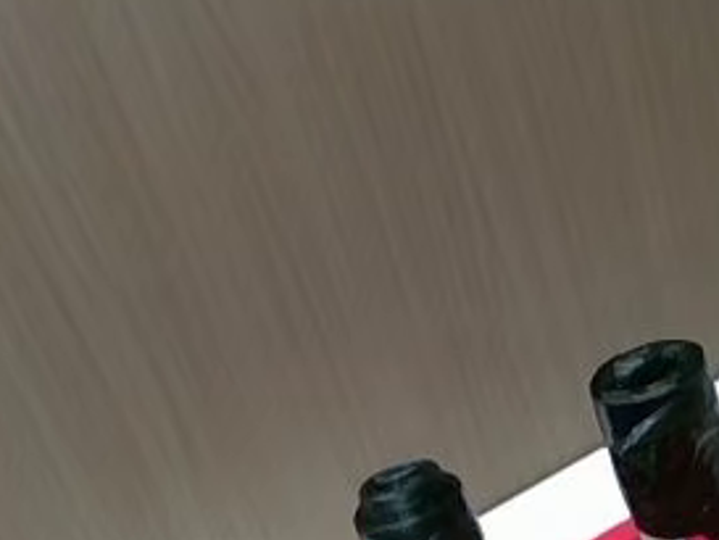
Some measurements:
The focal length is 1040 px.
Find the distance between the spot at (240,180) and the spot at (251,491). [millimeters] ~174 mm
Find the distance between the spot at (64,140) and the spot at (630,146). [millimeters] ~337 mm
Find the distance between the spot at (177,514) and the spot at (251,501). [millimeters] ~41 mm
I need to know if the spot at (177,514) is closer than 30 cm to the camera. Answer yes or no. no
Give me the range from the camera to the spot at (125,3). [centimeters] ~52.1 cm
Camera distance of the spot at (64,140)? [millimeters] ~522 mm
